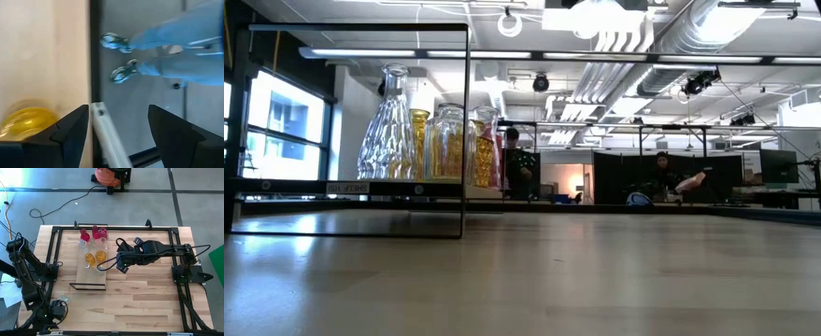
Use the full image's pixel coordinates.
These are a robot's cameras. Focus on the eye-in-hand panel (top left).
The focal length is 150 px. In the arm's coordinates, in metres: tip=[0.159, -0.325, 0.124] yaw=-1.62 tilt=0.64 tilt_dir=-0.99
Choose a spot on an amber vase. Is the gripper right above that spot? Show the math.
Amber vase: pixel (26, 122)
Where the gripper would land: (67, 99)
Gap right in the picture ≈ -0.055 m
Gap up in the picture ≈ -0.026 m
Picture right, in the arm's axes = (cos(yaw), sin(yaw)) = (cos(-1.62), sin(-1.62)) = (-0.049, -0.999)
Picture up, in the arm's axes = (-sin(yaw), cos(yaw)) = (0.999, -0.049)
Move = gap right × picture right + gap up × picture up = -0.055 × (-0.049, -0.999) + (-0.026) × (0.999, -0.049) = (-0.023, 0.056) m
New position = tip + move = (0.159, -0.325) + (-0.023, 0.056) = (0.136, -0.269) m
Distance to move = √((-0.023)² + 0.056²) = 0.061 m
Lined up (within 0.02 m)? 0.061 ≥ 0.02, so no
